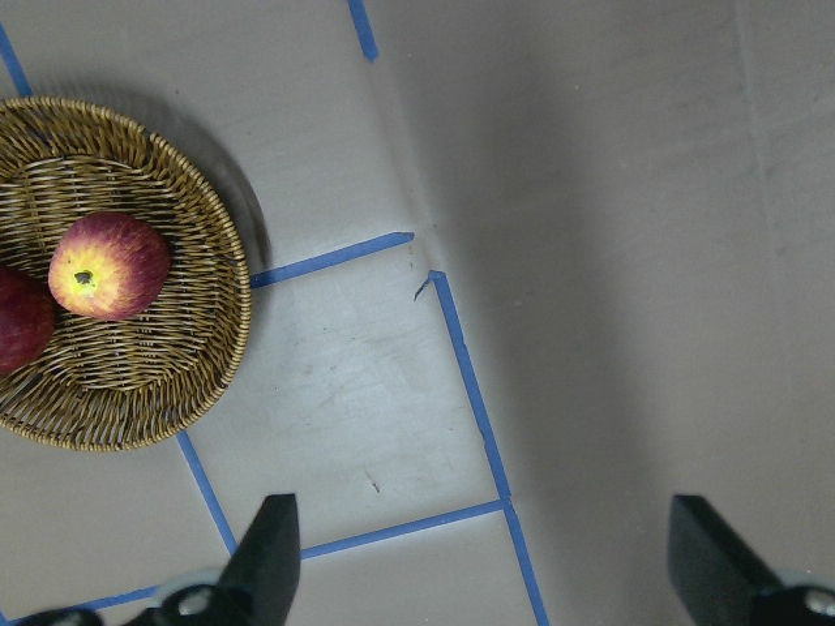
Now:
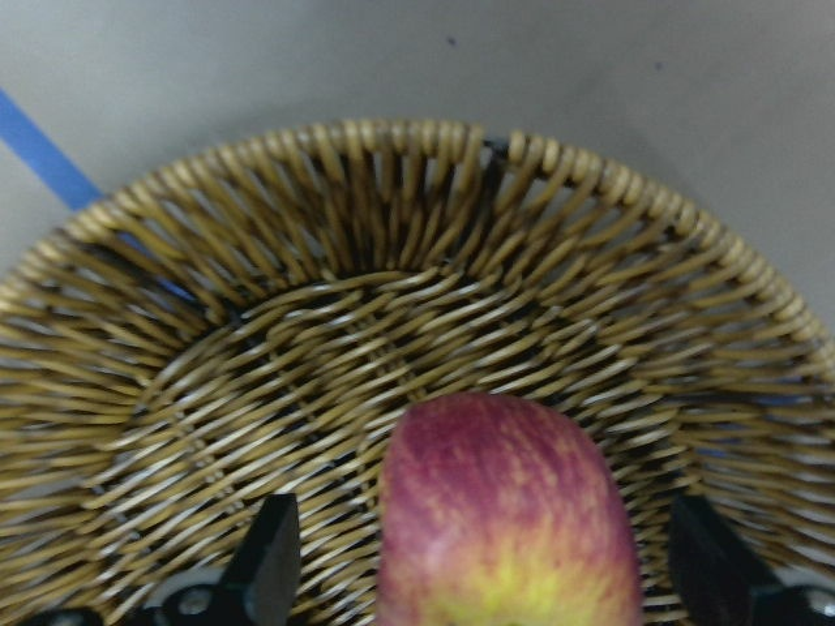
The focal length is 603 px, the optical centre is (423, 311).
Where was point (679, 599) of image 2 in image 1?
on the gripper
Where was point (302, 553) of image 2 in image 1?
on the gripper
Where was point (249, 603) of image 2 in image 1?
on the gripper
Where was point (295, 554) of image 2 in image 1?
on the gripper
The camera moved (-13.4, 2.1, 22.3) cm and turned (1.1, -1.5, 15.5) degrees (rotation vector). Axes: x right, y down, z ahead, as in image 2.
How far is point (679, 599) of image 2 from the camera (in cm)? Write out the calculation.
In image 1: it moves with the camera, so can't triangulate
Estimated depth ≈ 12.4 cm
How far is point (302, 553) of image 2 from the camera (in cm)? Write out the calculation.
In image 1: it moves with the camera, so can't triangulate
Estimated depth ≈ 12.2 cm
